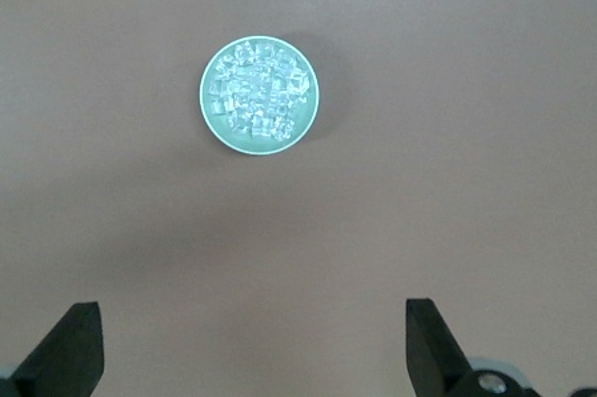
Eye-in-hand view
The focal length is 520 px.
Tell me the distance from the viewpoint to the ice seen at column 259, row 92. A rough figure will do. 60 centimeters
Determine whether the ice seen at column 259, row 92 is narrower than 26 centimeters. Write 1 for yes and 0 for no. 1
